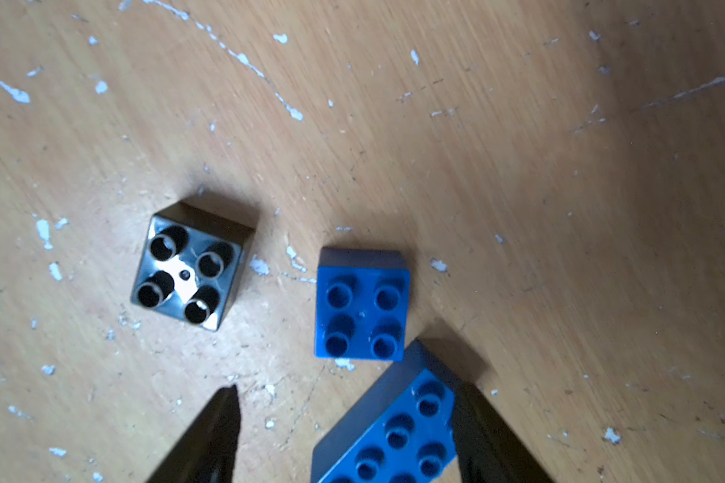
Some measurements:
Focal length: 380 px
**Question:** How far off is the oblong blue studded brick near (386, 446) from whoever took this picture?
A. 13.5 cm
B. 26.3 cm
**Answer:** A. 13.5 cm

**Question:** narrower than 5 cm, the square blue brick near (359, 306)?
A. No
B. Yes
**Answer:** B. Yes

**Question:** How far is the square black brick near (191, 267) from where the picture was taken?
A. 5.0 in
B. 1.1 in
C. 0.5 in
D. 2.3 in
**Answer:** A. 5.0 in

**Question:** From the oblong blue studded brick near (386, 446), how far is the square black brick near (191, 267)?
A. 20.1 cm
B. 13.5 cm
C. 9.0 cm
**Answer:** C. 9.0 cm

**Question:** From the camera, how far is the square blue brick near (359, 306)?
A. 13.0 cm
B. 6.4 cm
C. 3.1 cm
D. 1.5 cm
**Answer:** A. 13.0 cm

